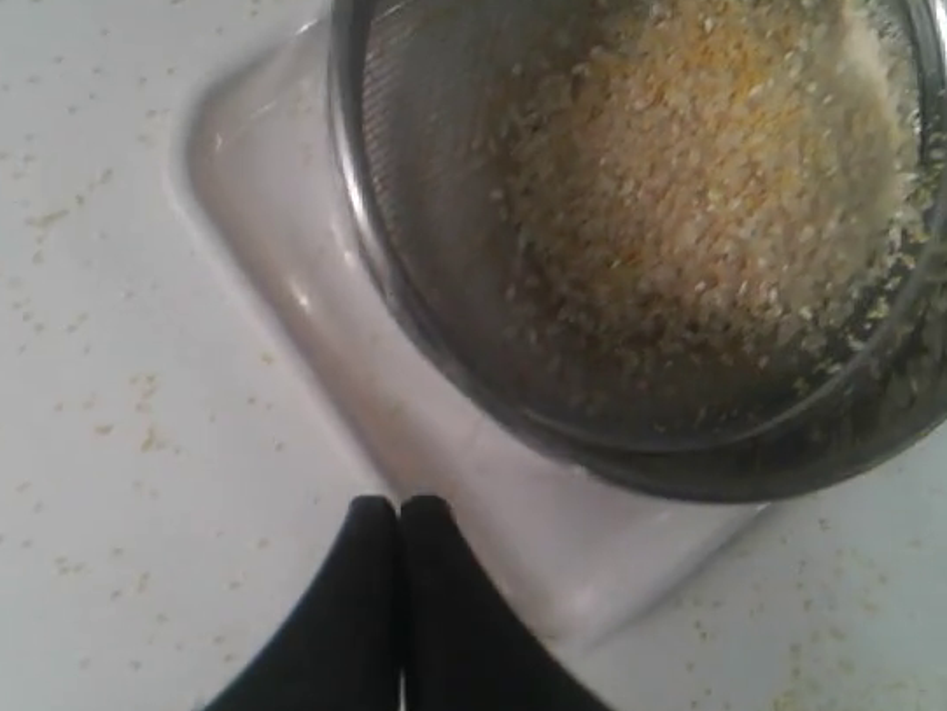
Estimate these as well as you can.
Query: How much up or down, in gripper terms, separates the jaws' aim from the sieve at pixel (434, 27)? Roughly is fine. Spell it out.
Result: up seven centimetres
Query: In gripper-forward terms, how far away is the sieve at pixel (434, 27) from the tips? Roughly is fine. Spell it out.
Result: sixteen centimetres
